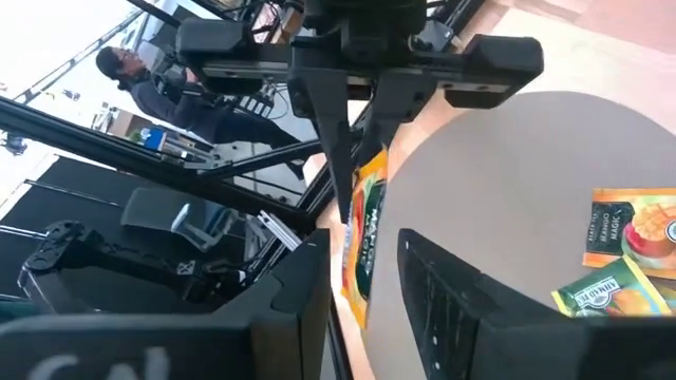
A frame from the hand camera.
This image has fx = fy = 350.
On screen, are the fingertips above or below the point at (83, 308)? above
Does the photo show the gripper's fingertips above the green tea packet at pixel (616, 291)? yes
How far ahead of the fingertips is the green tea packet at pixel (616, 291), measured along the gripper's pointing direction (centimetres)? 11.0
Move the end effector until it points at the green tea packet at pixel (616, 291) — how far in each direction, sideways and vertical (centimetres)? 19.0 to the right; 9.9 down
